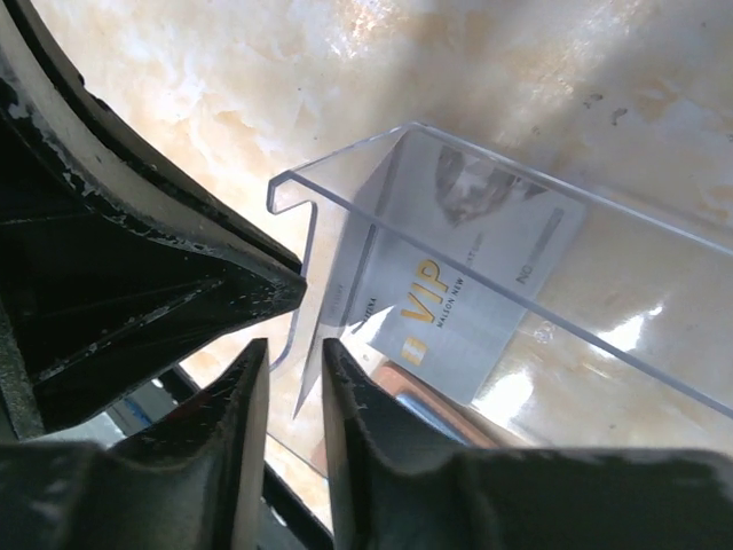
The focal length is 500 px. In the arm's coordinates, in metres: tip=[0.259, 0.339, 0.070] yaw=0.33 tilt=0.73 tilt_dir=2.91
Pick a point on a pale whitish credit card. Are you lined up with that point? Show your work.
Pale whitish credit card: pixel (502, 224)
Where the gripper would land if it went straight down: (384, 276)
Error right in the picture ≈ 0.039 m
Error up in the picture ≈ 0.032 m
Picture right, in the arm's axes = (cos(yaw), sin(yaw)) = (cos(0.33), sin(0.33)) = (0.946, 0.324)
Picture up, in the arm's axes = (-sin(yaw), cos(yaw)) = (-0.324, 0.946)
Move = error right × picture right + error up × picture up = 0.039 × (0.946, 0.324) + 0.032 × (-0.324, 0.946) = (0.027, 0.043) m
Goal = tip + move = (0.259, 0.339) + (0.027, 0.043) = (0.286, 0.382) m
Length of the move = √(0.027² + 0.043²) = 0.051 m
Lined up (within 0.02 m)? 0.051 ≥ 0.02, so no
